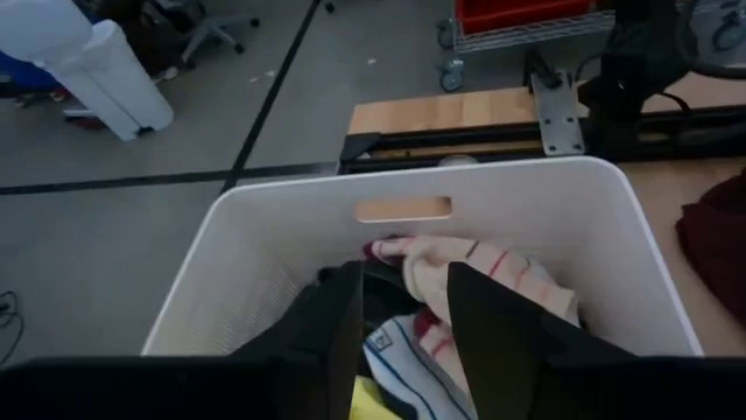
Distance from the claw tips to the maroon garment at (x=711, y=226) is estimated at 0.440 m.
